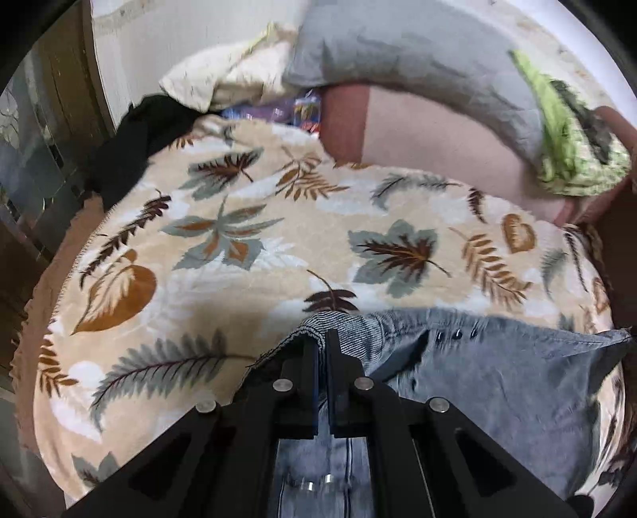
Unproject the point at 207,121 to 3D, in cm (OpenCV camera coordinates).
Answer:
(-24.6, -34.2, 42.7)

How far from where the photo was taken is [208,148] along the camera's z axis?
0.42 m

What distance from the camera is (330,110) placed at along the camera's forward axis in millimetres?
429

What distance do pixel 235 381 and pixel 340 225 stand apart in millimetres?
257

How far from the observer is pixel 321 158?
18.25 inches

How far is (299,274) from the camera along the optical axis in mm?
303

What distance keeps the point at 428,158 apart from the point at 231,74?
1.500ft

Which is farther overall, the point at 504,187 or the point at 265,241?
the point at 504,187

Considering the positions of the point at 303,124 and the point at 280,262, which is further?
the point at 303,124

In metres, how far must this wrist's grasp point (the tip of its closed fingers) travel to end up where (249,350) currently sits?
0.14

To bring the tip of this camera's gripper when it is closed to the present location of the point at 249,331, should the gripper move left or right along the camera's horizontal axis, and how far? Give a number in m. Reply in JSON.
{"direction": "left", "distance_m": 0.074}

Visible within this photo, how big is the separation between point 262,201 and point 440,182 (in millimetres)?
377

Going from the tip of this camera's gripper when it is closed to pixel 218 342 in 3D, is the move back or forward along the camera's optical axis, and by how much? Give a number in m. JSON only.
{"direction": "forward", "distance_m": 0.113}

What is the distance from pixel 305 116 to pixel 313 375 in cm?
50.6

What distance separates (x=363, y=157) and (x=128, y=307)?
1.646ft

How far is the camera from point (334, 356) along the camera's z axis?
0.300ft

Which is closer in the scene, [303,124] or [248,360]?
[248,360]

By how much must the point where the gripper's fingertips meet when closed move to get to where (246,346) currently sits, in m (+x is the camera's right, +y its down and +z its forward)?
(-0.076, 0.042, 0.115)

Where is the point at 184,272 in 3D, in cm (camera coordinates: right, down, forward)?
(-17.2, -0.2, 28.3)

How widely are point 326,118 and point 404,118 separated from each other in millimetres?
164

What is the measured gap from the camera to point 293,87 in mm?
383

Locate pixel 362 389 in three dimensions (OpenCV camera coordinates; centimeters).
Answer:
(1.4, 3.6, 7.0)

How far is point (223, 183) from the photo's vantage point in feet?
1.21

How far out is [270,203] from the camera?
0.37m

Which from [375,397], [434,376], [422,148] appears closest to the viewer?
[375,397]

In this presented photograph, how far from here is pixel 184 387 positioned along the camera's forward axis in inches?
8.36

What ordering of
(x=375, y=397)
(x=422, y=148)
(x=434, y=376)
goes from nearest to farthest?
1. (x=375, y=397)
2. (x=434, y=376)
3. (x=422, y=148)
